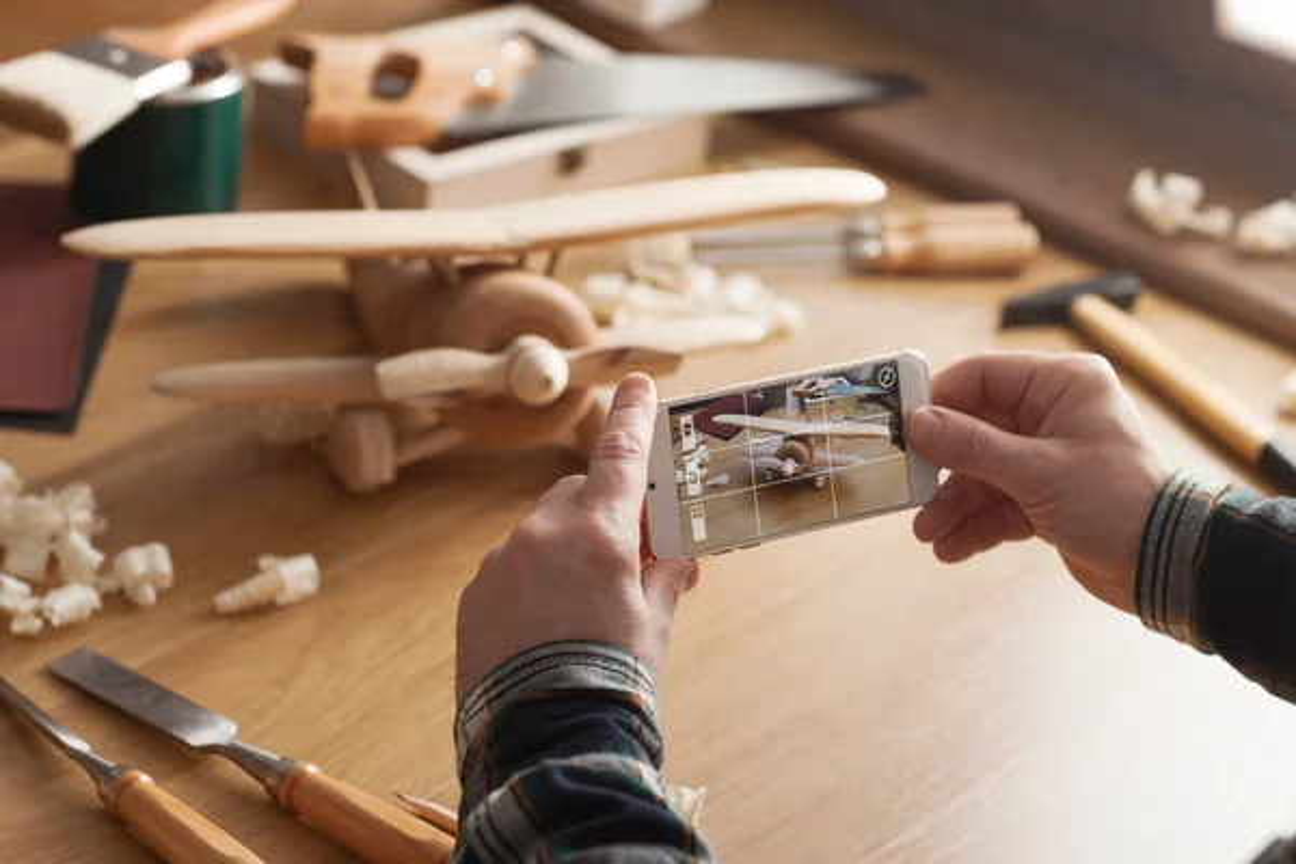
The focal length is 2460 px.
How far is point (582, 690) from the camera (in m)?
1.055
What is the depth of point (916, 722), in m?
1.229
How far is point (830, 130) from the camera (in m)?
1.656
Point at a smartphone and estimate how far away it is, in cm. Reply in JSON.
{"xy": [785, 456], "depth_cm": 117.6}
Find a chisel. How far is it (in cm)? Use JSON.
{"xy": [891, 243], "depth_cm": 153.3}
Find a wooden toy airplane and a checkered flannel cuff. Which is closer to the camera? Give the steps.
Wooden toy airplane: at (459, 312), depth: about 129.5 cm
Checkered flannel cuff: at (549, 681), depth: about 105.6 cm
Comparison: 105.6 < 129.5
Closer: checkered flannel cuff
